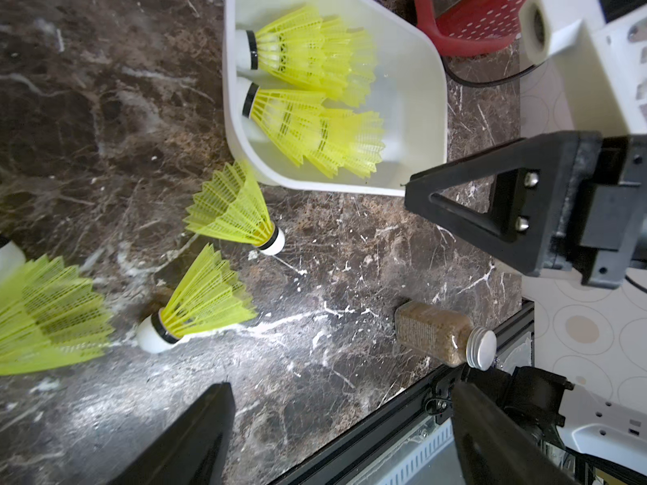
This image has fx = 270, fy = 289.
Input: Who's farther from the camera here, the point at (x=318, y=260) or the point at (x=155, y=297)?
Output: the point at (x=318, y=260)
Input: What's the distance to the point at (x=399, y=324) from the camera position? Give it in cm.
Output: about 35.9 cm
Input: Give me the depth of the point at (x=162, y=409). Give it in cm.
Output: about 22.7 cm
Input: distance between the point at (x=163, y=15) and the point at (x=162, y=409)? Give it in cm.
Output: about 29.0 cm
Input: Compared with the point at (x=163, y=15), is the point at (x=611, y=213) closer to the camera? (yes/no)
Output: yes
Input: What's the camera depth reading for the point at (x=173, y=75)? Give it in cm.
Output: about 22.2 cm
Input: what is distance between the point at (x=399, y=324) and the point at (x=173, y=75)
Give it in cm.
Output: about 34.5 cm
